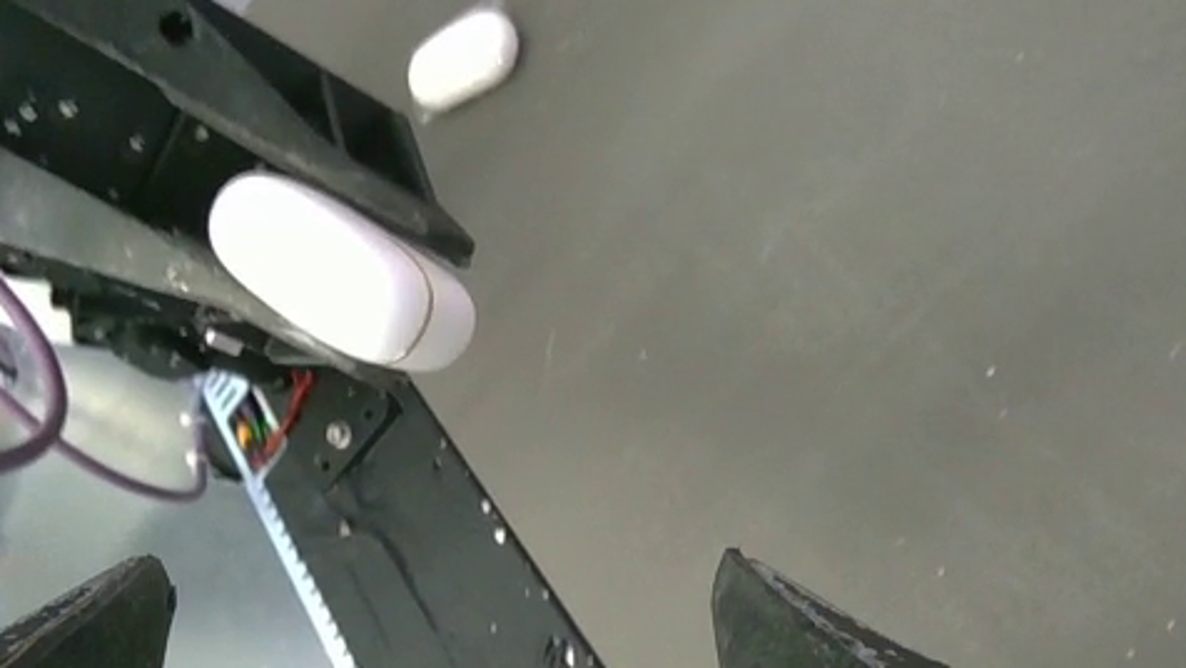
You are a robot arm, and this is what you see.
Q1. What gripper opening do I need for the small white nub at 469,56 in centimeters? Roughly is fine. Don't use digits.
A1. four centimetres

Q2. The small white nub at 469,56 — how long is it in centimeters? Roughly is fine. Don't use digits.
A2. seven centimetres

